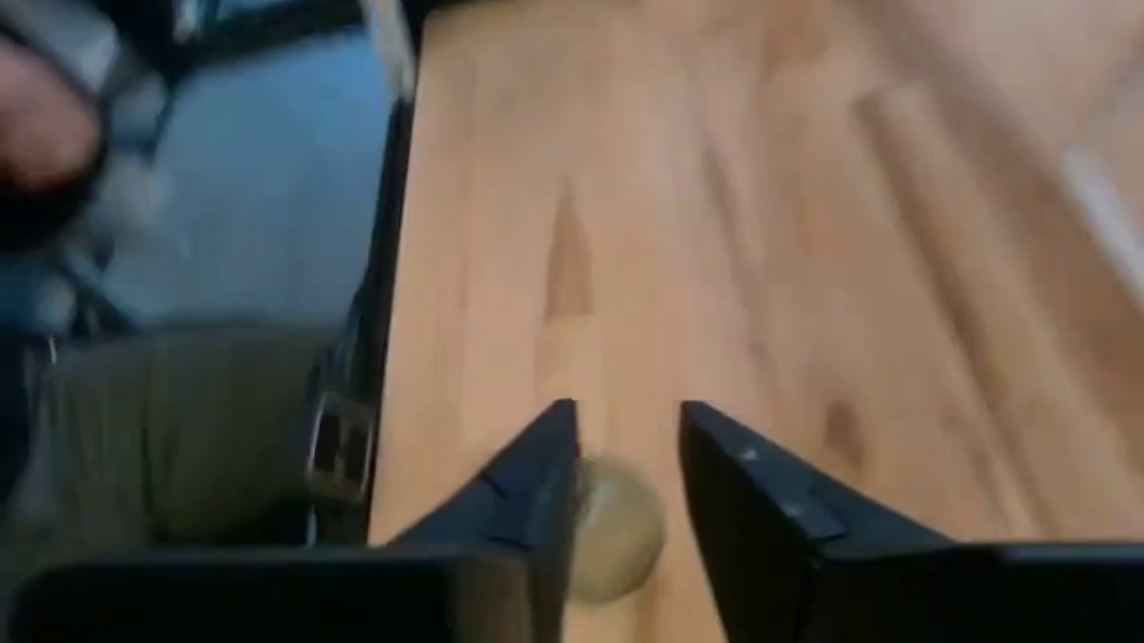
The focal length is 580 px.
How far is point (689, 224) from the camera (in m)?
0.357
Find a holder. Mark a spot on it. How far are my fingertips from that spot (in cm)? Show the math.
Where the fingertips would meet: at (636, 421), depth: about 10.9 cm
Holder: at (608, 534), depth: about 27.9 cm
Ahead = object depth - fingertip depth = 27.9 - 10.9 = 17.0 cm
Right of the fingertips: about 0.3 cm
Down from the fingertips: about 8.4 cm
Straight-line distance = sqrt(ahead^2 + right^2 + down^2) = sqrt(17.0^2 + 0.3^2 + 8.4^2) = 19.0 cm
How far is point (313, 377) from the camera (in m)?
0.323
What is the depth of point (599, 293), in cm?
34.7
